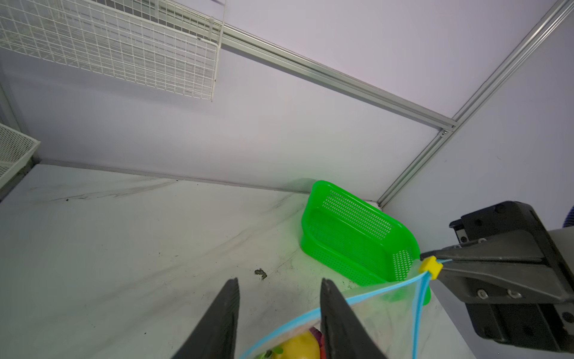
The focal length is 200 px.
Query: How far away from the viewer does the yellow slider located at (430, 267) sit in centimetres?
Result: 14.4 cm
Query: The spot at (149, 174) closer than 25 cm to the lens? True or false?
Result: False
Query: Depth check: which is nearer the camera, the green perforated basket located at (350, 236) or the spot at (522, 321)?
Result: The spot at (522, 321)
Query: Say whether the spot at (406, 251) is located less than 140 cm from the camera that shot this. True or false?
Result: True
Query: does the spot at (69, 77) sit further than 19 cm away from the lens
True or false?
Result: True
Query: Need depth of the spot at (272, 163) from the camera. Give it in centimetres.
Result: 67.7 cm
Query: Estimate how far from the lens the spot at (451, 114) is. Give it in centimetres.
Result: 67.9 cm
